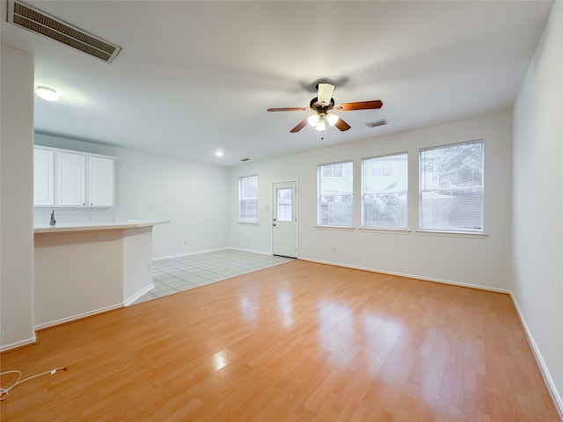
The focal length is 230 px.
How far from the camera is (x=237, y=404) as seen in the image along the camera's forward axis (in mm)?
1507

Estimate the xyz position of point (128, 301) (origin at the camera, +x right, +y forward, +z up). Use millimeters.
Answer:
(-2114, 3166, -1249)

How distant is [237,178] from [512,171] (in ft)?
21.3

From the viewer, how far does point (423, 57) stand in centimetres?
220

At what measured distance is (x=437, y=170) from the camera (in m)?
4.04

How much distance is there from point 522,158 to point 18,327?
565cm

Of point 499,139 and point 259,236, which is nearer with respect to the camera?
point 499,139

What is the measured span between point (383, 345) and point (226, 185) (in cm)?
660

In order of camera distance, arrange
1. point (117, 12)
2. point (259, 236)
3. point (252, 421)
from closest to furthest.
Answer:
point (252, 421)
point (117, 12)
point (259, 236)

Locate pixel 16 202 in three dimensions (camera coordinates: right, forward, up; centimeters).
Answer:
(-245, 212, 8)

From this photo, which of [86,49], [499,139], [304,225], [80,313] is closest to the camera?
[86,49]

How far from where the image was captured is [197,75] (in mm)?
2510

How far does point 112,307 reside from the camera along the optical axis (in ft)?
9.68

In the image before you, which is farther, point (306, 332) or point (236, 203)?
point (236, 203)

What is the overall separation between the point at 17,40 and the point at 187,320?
123 inches

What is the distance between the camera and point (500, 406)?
4.94ft

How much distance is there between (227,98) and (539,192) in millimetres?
3415

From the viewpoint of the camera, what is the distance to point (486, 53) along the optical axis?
7.05ft

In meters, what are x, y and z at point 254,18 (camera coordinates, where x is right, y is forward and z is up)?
(-0.21, 1.76, 1.49)

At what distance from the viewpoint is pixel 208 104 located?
317 centimetres

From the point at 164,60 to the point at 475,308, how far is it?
15.3 ft

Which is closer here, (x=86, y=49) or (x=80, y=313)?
(x=86, y=49)

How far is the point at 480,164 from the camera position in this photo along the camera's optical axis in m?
3.67
